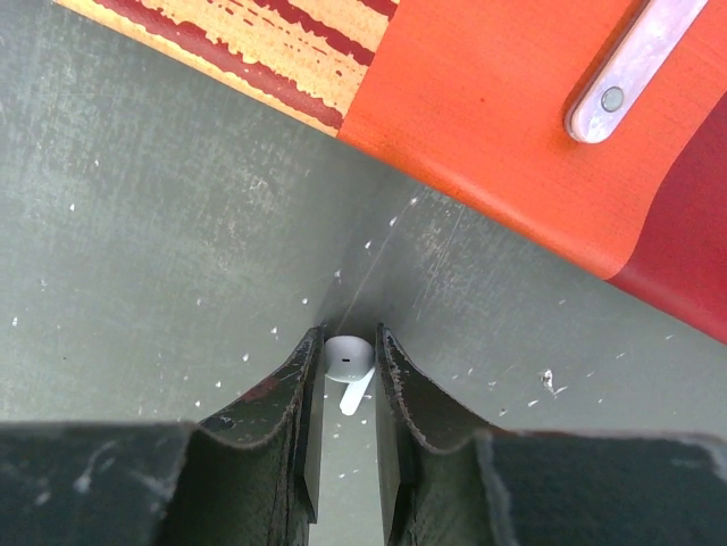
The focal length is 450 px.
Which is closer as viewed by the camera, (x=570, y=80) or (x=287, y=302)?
(x=570, y=80)

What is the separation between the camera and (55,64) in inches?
4.73

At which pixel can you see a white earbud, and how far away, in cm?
(347, 360), 14.2 cm

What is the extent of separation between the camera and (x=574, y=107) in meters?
0.120

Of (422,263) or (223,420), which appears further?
(422,263)

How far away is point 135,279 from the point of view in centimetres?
14.3

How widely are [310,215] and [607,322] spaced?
0.107 metres

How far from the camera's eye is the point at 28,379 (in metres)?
0.156

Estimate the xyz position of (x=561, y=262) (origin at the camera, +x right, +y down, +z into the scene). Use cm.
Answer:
(6.4, -0.5, 14.4)

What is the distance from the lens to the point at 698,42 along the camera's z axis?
11.7cm

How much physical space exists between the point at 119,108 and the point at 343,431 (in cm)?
12.9

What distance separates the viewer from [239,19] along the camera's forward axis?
10.8 cm

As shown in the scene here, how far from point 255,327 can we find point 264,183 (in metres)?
0.048

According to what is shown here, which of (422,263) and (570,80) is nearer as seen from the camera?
(570,80)

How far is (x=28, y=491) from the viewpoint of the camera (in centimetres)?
3.1

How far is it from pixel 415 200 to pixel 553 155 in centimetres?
4.1

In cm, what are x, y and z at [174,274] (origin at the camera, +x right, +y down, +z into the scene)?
(-6.1, -0.1, 14.3)

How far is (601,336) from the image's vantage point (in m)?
0.154
